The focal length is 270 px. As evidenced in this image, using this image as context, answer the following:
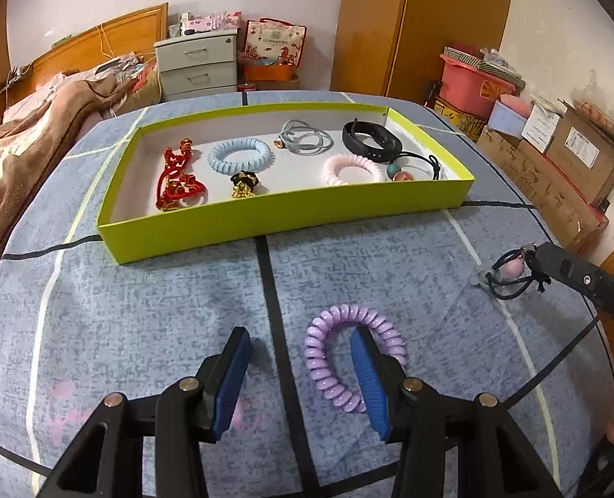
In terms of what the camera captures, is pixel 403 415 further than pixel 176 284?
No

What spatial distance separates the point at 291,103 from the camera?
9.62 inches

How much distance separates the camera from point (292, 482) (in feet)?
0.251

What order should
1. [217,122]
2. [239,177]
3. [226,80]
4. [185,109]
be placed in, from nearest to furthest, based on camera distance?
[239,177]
[217,122]
[185,109]
[226,80]

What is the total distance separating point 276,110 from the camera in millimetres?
244

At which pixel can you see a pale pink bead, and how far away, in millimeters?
(512, 272), 127 millimeters

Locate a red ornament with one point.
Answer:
[176,175]

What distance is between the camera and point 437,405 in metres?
0.062

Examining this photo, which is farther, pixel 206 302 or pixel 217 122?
pixel 217 122

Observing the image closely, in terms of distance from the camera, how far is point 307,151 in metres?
0.234

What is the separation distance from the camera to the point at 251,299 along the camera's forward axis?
5.33 inches

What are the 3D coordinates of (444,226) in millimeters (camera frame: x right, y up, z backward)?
(110, 19, -191)

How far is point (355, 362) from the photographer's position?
0.346 feet

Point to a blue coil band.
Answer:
(239, 154)

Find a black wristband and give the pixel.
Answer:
(370, 140)

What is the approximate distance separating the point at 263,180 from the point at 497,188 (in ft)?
0.876

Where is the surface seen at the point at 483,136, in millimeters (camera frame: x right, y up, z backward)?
(512, 335, -593)

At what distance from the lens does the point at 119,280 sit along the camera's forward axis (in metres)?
0.131

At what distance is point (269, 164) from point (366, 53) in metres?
1.202

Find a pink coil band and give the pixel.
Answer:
(353, 168)

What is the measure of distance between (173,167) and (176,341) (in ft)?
0.482

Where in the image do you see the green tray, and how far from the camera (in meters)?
[286,222], 0.160 meters

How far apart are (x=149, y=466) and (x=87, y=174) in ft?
0.895
